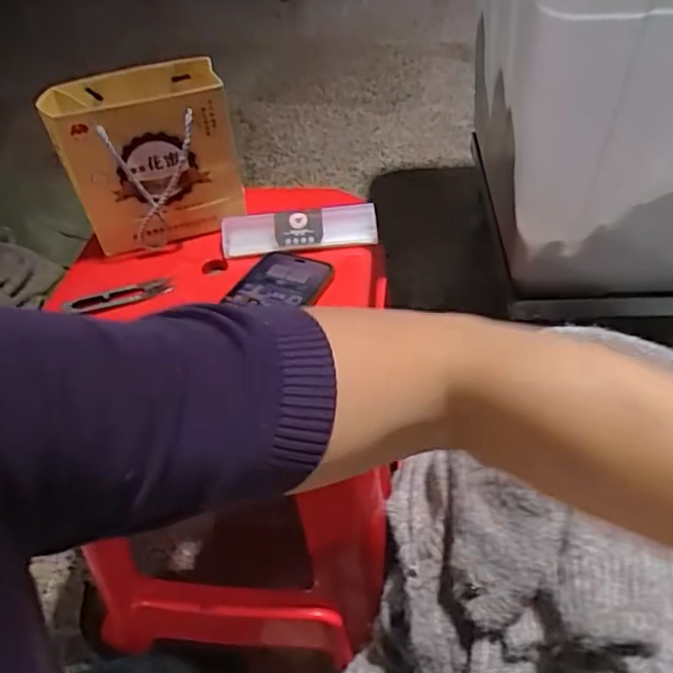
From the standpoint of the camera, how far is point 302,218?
1.974 ft

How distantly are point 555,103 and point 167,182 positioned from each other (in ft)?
1.862

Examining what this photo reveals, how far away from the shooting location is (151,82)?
0.588 metres

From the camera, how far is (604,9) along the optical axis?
0.656m

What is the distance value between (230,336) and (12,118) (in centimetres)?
172.1

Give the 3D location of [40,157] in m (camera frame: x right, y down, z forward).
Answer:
(-0.788, -0.477, 1.659)

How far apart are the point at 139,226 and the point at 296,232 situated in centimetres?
15.1

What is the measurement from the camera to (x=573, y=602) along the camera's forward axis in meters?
0.476

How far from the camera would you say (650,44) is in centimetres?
70.5

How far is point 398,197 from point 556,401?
4.650 ft

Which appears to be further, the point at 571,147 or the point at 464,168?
the point at 464,168

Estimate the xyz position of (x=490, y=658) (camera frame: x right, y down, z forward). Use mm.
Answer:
(131, 274, 530)

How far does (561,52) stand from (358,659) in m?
0.759

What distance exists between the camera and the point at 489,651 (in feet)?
1.738

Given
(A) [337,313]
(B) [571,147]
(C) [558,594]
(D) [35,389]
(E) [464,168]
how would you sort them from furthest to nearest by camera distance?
1. (E) [464,168]
2. (B) [571,147]
3. (C) [558,594]
4. (A) [337,313]
5. (D) [35,389]

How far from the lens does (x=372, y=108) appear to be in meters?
1.799

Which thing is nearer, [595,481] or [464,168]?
[595,481]

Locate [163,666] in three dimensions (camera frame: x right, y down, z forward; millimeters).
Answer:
(-204, 389, 733)

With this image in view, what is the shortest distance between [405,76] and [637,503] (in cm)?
185.5

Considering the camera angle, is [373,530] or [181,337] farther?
[373,530]

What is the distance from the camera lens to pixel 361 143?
169.5cm

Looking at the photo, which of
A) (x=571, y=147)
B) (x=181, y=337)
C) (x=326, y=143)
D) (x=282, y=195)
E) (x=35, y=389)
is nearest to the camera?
(x=35, y=389)

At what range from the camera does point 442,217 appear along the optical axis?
1570mm
